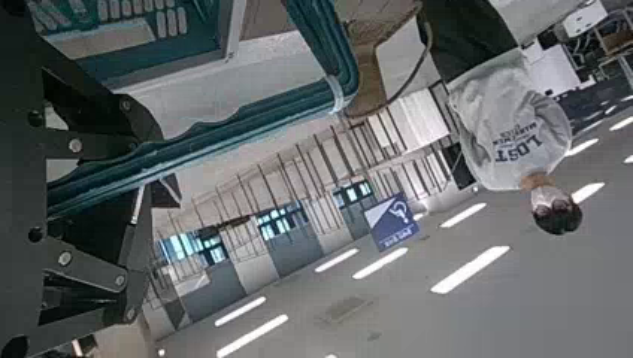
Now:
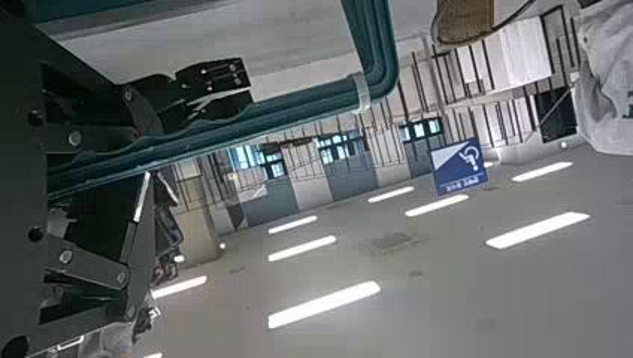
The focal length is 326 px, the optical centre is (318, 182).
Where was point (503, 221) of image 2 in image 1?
[442, 266]
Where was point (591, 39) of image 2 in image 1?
[459, 106]
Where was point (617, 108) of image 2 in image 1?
[490, 154]
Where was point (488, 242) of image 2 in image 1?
[433, 289]
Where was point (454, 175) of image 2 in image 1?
[389, 230]
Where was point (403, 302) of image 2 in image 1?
out of view
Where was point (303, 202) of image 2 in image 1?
[249, 283]
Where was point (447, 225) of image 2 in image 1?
[393, 281]
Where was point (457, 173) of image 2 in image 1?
[391, 228]
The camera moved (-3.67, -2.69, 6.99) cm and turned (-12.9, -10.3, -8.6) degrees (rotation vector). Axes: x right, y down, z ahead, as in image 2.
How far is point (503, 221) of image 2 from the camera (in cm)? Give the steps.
Same point in image 1: (442, 266)
Lens distortion: small
Corrected for the turn = (442, 266) rotated by (12.9, 10.3, 8.6) degrees = (498, 217)
Parallax in x = 498 − 503 = -5 px, too small to triangulate
Depth by eye ≈ 400.9 cm
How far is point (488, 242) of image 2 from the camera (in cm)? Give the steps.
Same point in image 1: (433, 289)
Lens distortion: small
Corrected for the turn = (433, 289) rotated by (12.9, 10.3, 8.6) degrees = (483, 238)
Parallax in x = 483 − 488 = -5 px, too small to triangulate
Depth by eye ≈ 363.5 cm
